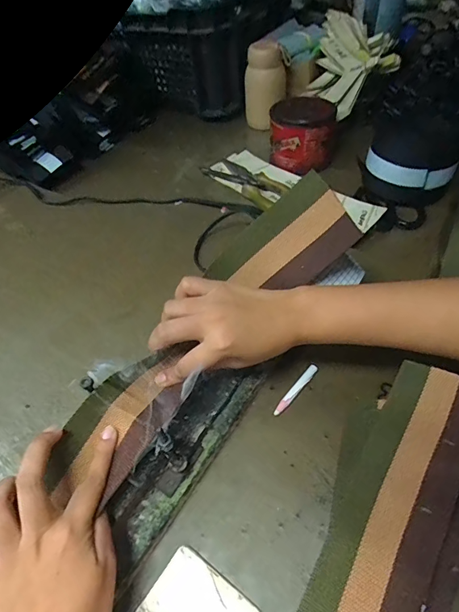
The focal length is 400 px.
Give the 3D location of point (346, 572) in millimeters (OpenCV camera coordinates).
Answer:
(89, 203, 302)

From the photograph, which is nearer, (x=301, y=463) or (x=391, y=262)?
(x=301, y=463)

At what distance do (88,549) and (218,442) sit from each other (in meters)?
0.14

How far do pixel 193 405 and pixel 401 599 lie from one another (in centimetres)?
22.3

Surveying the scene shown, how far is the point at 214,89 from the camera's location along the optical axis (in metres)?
0.78

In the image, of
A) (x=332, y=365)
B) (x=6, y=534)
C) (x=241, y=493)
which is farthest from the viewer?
(x=332, y=365)

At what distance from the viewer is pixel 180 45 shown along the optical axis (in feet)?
2.49

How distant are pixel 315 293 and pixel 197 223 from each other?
0.32m

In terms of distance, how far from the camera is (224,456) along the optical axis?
14.74 inches

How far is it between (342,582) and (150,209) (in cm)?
55.2

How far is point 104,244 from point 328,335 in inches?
16.06

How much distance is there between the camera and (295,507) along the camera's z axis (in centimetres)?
34.2

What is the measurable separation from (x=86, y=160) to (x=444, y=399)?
693 mm

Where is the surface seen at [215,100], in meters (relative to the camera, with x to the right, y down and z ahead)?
(-0.029, -0.411, 0.793)

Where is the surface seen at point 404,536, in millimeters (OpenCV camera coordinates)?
(135, 179, 308)

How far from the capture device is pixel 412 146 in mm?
743

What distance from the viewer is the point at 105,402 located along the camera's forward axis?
333 mm

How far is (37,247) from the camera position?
24.09 inches

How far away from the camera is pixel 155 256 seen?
58.6 centimetres

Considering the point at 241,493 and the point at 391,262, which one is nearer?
the point at 241,493

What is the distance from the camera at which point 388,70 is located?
71.6 centimetres

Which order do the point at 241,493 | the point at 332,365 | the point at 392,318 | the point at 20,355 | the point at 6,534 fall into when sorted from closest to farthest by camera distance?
the point at 6,534 → the point at 392,318 → the point at 241,493 → the point at 332,365 → the point at 20,355

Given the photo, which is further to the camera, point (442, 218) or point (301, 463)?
point (442, 218)
